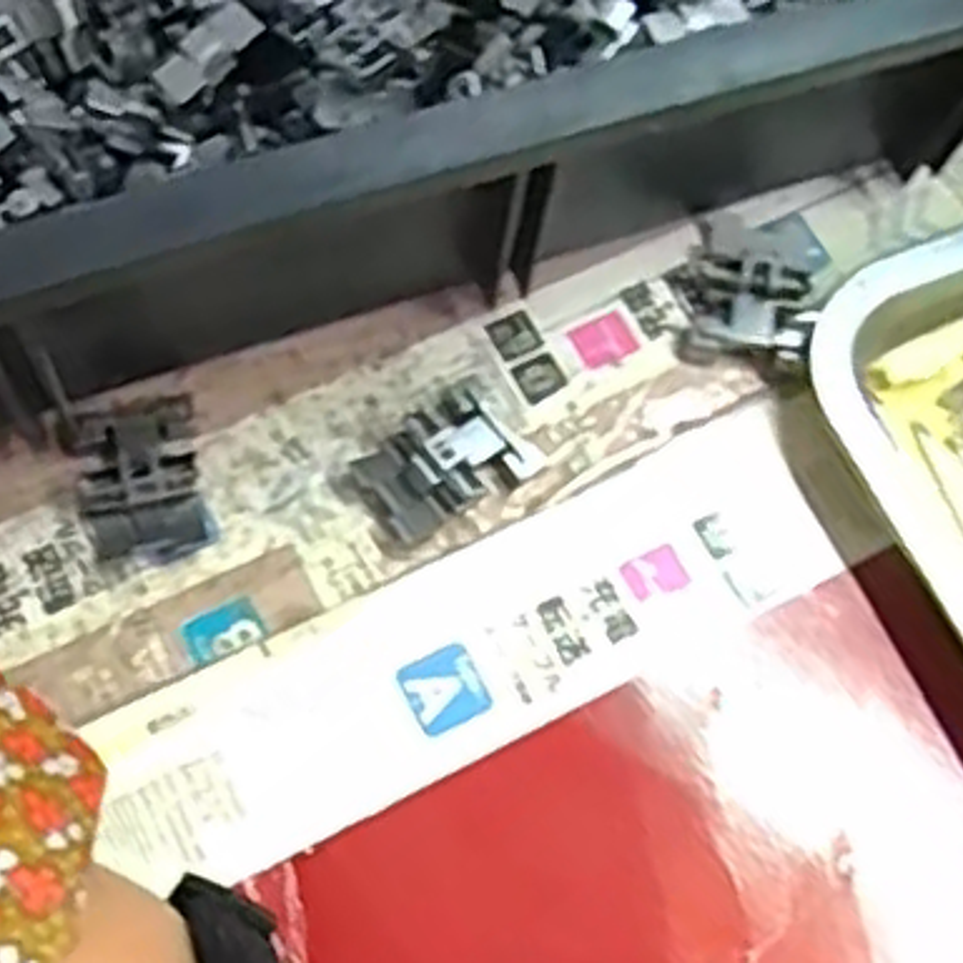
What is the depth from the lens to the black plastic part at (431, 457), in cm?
37.0
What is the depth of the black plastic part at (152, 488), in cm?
36.5
